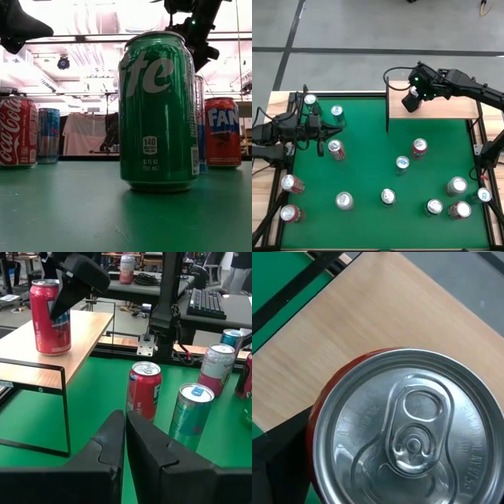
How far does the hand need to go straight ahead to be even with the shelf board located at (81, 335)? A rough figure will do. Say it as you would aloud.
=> four hundred ten millimetres
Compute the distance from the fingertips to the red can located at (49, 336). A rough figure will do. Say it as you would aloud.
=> three hundred nine millimetres
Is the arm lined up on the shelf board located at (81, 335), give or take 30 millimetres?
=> no
